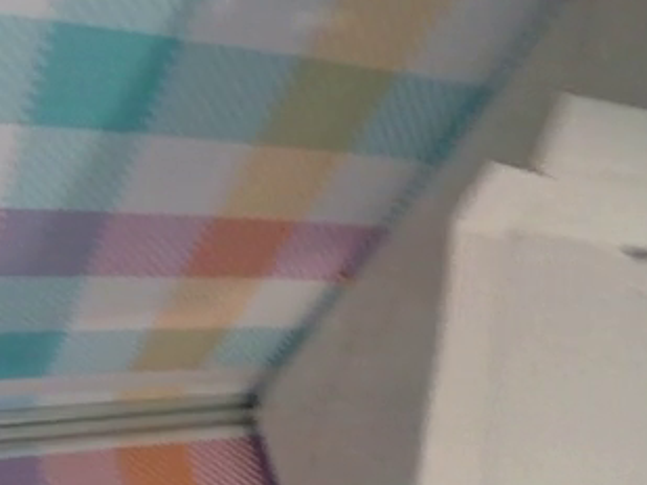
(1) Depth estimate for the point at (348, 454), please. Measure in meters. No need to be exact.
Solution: It's 0.81 meters away.
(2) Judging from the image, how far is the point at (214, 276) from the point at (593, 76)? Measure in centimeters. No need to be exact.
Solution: 37 centimeters or so.
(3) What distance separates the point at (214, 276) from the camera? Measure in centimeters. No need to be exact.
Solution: Maybe 77 centimeters.
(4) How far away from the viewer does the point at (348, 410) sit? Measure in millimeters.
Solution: It's 809 millimeters away.
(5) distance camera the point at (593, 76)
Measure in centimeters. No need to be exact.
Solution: 58 centimeters.
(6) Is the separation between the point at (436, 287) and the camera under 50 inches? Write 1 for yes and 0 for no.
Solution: 1
